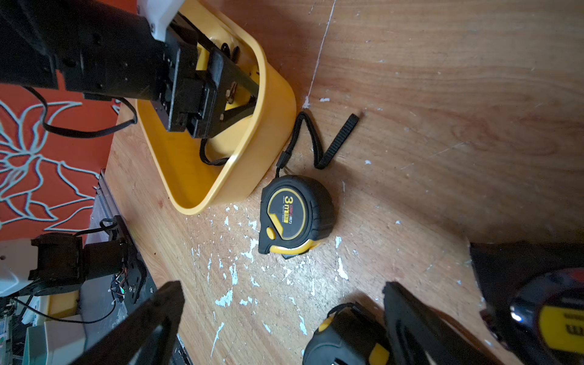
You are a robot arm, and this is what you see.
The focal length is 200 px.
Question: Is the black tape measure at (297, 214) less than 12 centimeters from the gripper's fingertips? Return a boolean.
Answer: True

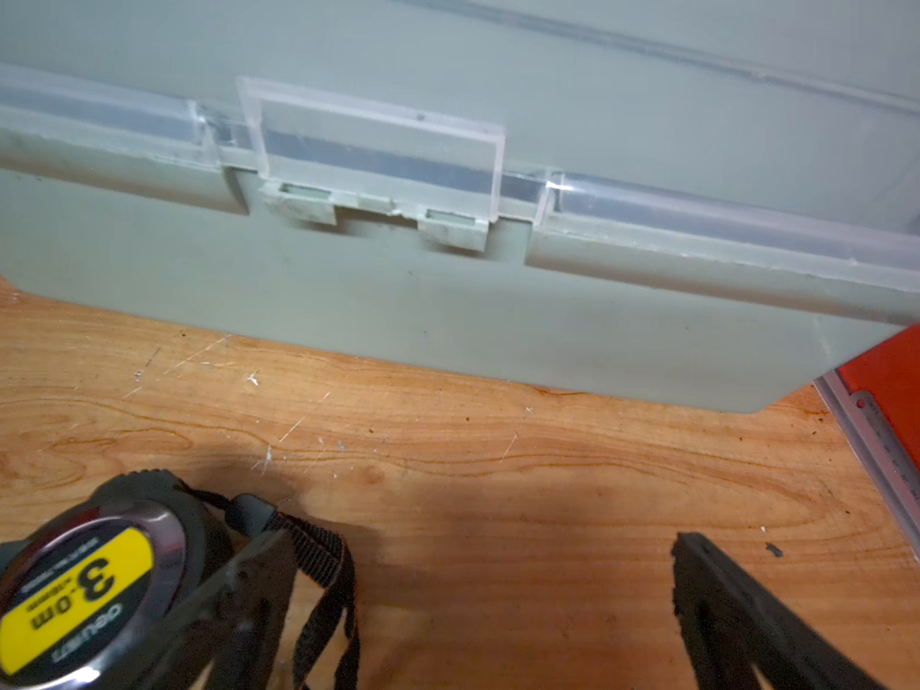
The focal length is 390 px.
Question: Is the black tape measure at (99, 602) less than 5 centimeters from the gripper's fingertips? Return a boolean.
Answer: False

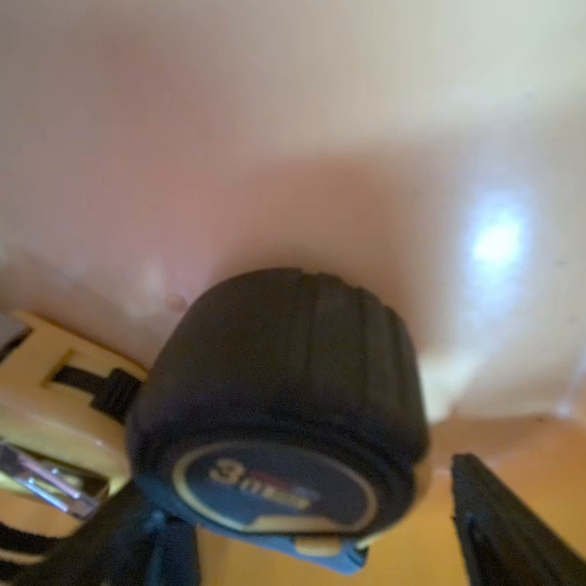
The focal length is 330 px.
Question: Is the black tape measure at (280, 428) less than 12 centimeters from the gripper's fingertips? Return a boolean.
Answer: True

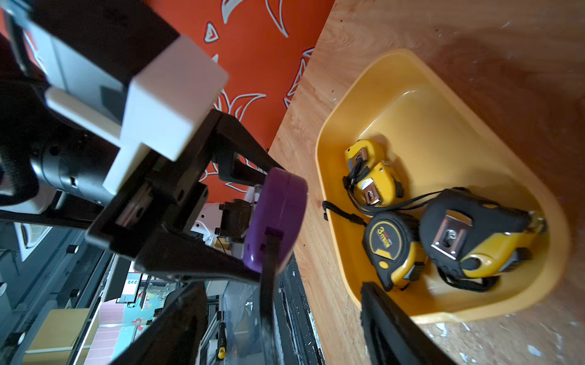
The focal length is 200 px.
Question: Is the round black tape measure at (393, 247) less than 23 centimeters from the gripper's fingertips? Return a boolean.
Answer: True

